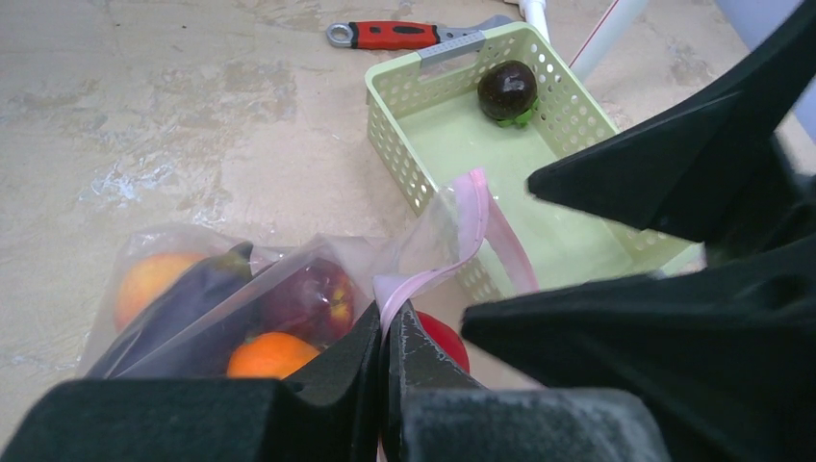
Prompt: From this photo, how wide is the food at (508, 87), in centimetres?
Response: I'd say 6.4 centimetres.

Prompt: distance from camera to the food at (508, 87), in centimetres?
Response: Approximately 43.6 centimetres.

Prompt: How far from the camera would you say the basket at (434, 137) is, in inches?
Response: I'd say 18.1 inches.

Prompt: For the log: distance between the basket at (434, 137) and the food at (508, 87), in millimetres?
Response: It's about 94 millimetres.

